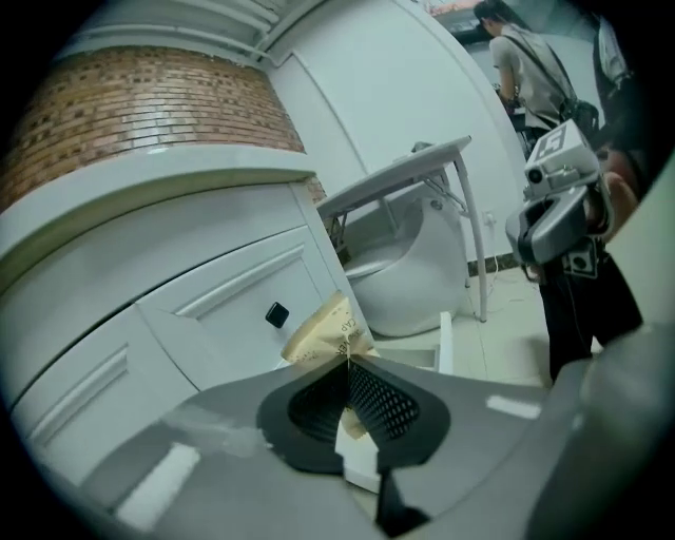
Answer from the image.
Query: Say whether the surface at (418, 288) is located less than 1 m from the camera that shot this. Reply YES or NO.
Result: YES.
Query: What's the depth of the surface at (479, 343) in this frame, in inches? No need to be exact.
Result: Roughly 20 in from the viewpoint.
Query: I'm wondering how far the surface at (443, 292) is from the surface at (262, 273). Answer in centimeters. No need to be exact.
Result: Somewhere around 70 cm.
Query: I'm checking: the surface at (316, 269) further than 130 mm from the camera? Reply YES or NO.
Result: YES.
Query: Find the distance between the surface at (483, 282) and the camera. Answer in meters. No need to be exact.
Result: Roughly 0.53 m.
